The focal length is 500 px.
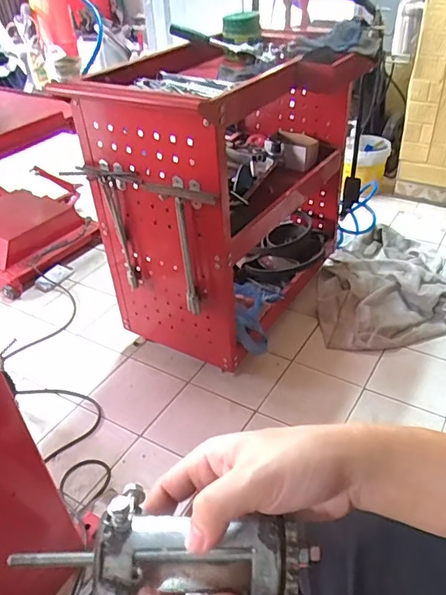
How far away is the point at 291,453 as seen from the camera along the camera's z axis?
26.0 centimetres

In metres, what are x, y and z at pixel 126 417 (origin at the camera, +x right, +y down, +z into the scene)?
(-0.245, 0.303, 1.253)

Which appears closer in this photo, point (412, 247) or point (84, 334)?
point (84, 334)

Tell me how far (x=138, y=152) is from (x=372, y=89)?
4.813 feet

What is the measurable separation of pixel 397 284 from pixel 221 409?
2.342 ft

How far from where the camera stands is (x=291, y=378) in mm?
1311

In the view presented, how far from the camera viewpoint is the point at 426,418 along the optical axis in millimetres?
1231

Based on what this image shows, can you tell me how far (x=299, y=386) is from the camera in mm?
1295

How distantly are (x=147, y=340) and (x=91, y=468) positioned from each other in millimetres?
420

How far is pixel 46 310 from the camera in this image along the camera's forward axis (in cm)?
165.4

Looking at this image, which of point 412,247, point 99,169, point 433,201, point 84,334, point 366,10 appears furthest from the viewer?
point 433,201

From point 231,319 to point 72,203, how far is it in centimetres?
131.9

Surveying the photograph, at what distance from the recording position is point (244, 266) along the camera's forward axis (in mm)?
1568

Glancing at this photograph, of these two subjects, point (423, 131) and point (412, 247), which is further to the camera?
point (423, 131)

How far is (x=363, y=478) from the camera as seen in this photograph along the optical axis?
275 millimetres

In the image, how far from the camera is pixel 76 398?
51.59 inches

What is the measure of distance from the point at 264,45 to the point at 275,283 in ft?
2.14

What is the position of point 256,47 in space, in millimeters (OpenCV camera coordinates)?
(90, -663, 1344)

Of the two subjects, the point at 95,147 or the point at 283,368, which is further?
the point at 283,368

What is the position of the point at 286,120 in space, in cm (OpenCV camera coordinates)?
(20.4, -56.3, 160.2)

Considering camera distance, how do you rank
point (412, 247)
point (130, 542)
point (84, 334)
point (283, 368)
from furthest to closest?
point (412, 247)
point (84, 334)
point (283, 368)
point (130, 542)

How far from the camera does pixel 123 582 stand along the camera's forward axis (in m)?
0.25

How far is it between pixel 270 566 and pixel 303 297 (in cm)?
136.6
